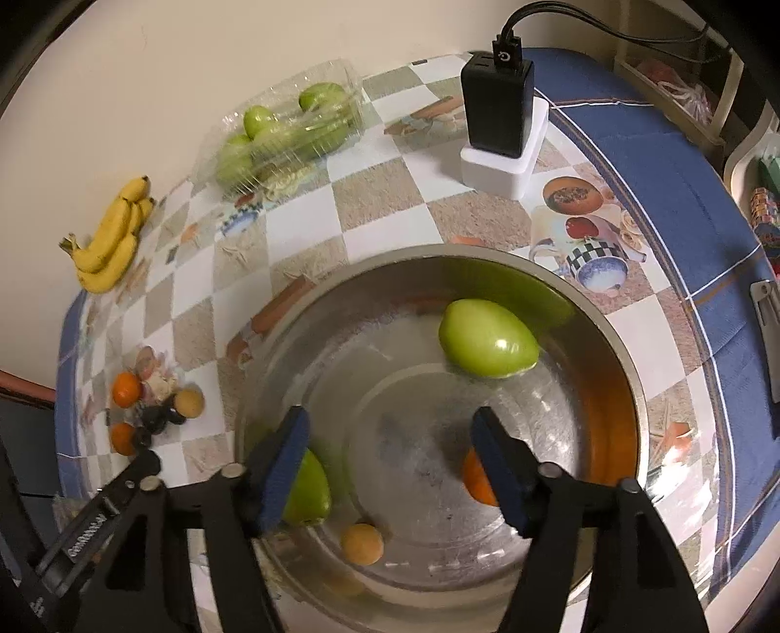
> A curtain drawn across the picture starting from the right side would cover which first, the small tan fruit at (361, 544) or the green fruit at (488, 339)?
the green fruit
> Seen from the camera, which direction should I sweep my arm to get from the small tan fruit at (361, 544) over to the green fruit at (488, 339): left or right?
right
> If you cropped rows off the top of the photo one at a time, which of the green fruit at (488, 339) or the white block at (497, 171) would disappear first?
the white block
